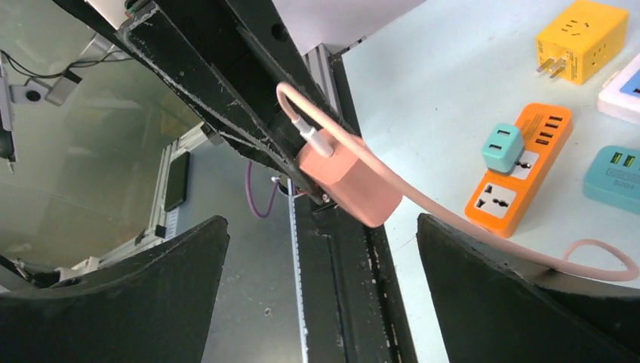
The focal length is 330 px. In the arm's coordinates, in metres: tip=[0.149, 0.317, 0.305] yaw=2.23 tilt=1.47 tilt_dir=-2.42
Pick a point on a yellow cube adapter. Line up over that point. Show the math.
Yellow cube adapter: at (580, 41)
Spot straight below the gripper: (465, 316)
Error right in the picture: about 0.195 m
Error up in the picture: about 0.250 m
Picture right, in the arm's axes = (cos(yaw), sin(yaw)) = (cos(2.23), sin(2.23)) = (-0.612, 0.790)
Picture up, in the arm's axes = (-sin(yaw), cos(yaw)) = (-0.790, -0.612)
Move = error right * picture right + error up * picture up = 0.195 * (-0.612, 0.790) + 0.250 * (-0.790, -0.612) = (-0.317, 0.001) m
Goal = tip + move = (0.149, 0.317) + (-0.317, 0.001) = (-0.168, 0.318) m
Length of the move = sqrt((-0.317)^2 + 0.001^2) = 0.317 m
Lined up before moving (within 0.02 m)? 0.317 >= 0.02, so no
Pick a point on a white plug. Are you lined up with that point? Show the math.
White plug: at (619, 97)
Spot straight below the gripper: (465, 316)
Error right in the picture: about 0.205 m
Error up in the picture: about 0.186 m
Picture right, in the arm's axes = (cos(yaw), sin(yaw)) = (cos(2.23), sin(2.23)) = (-0.612, 0.790)
Picture up, in the arm's axes = (-sin(yaw), cos(yaw)) = (-0.790, -0.612)
Move = error right * picture right + error up * picture up = 0.205 * (-0.612, 0.790) + 0.186 * (-0.790, -0.612) = (-0.272, 0.048) m
Goal = tip + move = (0.149, 0.317) + (-0.272, 0.048) = (-0.123, 0.365) m
Length of the move = sqrt((-0.272)^2 + 0.048^2) = 0.276 m
Lined up (within 0.02 m)? 0.276 >= 0.02, so no
